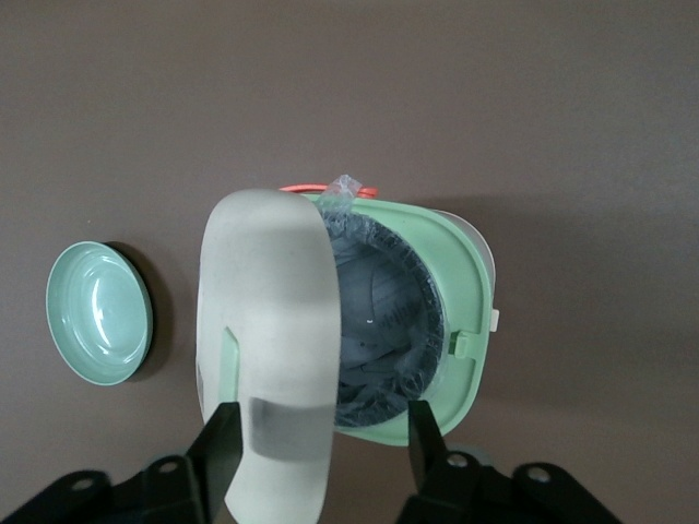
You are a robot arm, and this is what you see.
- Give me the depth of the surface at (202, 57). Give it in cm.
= 49.7
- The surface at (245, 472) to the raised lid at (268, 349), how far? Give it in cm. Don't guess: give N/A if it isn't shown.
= 5.2
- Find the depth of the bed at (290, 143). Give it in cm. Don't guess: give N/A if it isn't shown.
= N/A
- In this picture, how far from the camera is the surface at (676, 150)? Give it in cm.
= 34.0
